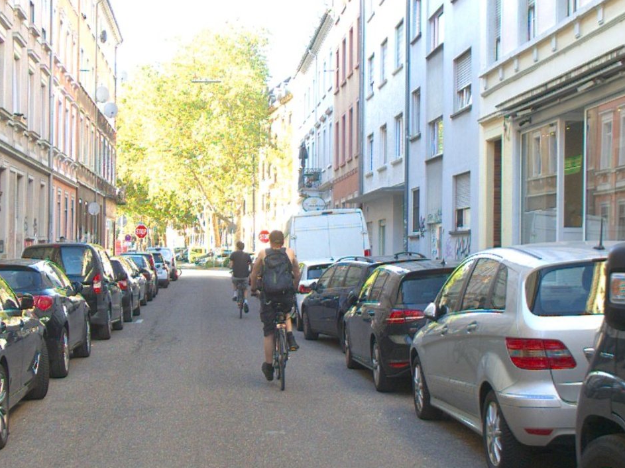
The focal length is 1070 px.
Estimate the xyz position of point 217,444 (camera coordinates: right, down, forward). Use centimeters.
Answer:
(-76, 159, 843)

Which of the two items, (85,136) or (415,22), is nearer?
(415,22)

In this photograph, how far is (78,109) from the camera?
48.8 m

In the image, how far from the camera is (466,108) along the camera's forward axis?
24782 millimetres

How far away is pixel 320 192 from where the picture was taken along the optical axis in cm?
5522

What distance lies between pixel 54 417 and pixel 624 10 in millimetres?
10222

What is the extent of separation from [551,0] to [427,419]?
10.7 meters

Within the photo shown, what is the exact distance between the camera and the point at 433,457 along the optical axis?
8.30m

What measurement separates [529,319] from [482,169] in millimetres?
16238

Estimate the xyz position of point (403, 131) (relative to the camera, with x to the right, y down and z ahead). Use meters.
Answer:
(2.78, -3.03, 33.53)

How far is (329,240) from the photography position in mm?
26452

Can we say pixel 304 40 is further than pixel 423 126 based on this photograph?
Yes

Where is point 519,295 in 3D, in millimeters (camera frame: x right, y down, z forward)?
(1486, 426, 7884)

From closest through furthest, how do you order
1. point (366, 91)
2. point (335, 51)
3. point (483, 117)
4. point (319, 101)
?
point (483, 117) → point (366, 91) → point (335, 51) → point (319, 101)

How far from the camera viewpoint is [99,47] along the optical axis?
190 ft

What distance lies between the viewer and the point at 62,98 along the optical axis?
43.5 metres

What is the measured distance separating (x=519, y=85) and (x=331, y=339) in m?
5.84

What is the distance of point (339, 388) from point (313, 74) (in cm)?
4903

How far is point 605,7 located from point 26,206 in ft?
74.7

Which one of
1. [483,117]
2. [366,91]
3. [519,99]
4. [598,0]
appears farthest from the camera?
[366,91]

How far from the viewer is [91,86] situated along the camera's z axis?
54.4 metres

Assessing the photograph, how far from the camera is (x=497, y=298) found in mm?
8198

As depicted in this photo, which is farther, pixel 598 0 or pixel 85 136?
pixel 85 136
